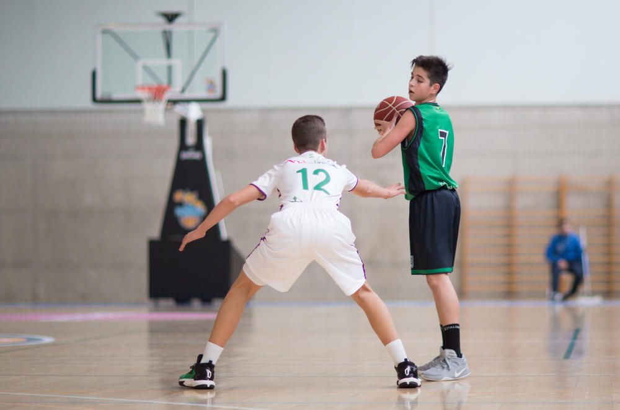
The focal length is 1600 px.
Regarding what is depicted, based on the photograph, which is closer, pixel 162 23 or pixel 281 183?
pixel 281 183

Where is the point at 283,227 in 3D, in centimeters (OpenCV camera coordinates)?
(-12, 10, 710)

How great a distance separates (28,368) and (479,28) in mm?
23490

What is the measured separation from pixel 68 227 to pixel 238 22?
17.8ft

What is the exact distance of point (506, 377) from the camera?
26.1 ft

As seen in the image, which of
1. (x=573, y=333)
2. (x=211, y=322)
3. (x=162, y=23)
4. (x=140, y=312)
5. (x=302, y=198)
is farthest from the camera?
(x=162, y=23)

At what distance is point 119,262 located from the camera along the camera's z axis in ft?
106

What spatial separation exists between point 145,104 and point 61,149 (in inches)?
289

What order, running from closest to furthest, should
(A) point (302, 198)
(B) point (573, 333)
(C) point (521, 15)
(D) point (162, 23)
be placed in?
(A) point (302, 198), (B) point (573, 333), (D) point (162, 23), (C) point (521, 15)

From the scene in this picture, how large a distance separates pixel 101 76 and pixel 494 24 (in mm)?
8448

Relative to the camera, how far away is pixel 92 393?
7.05 m

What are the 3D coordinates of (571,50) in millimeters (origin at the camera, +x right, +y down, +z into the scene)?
(5065, -2992, 30953)

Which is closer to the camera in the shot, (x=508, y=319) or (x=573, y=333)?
(x=573, y=333)

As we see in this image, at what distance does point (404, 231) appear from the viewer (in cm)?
3170

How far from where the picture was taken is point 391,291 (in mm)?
31109

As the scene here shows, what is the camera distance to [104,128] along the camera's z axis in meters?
32.9

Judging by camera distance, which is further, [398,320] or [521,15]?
[521,15]

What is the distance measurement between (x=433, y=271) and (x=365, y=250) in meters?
23.9

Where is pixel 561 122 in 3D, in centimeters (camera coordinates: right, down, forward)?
(491, -161, 3120)

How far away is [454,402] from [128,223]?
26.5 meters

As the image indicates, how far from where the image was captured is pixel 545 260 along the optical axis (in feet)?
101

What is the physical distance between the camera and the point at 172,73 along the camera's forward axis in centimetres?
2778

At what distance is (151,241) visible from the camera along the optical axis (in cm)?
2464
